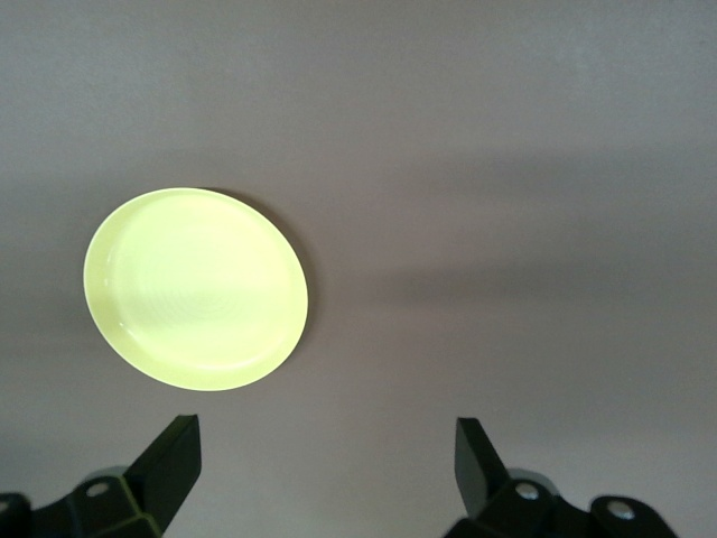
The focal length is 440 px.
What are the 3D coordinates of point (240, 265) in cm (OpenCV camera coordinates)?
(-10.3, -0.5, 37.0)

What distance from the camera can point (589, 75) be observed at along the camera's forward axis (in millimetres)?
326

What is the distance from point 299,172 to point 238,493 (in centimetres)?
34.9

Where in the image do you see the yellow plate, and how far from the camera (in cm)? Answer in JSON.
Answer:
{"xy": [196, 287], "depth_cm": 37.7}

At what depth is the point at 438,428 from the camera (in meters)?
0.435

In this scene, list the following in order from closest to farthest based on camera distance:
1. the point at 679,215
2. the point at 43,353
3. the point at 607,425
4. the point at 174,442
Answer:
the point at 174,442
the point at 679,215
the point at 43,353
the point at 607,425

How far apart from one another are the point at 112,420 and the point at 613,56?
54.6 cm

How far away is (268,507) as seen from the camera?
18.51 inches

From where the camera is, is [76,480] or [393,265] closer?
[393,265]

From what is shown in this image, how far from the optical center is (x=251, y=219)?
1.158 ft

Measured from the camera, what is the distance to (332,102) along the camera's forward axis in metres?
0.330

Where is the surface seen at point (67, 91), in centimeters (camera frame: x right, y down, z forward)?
(-22.2, -13.6, 32.5)

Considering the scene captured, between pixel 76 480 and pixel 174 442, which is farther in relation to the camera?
pixel 76 480

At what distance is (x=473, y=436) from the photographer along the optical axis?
0.131 m

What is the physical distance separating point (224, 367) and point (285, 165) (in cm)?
19.2

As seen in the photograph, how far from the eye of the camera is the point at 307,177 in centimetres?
34.9

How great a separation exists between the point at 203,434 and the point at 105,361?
118 millimetres

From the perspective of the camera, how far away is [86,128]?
334mm
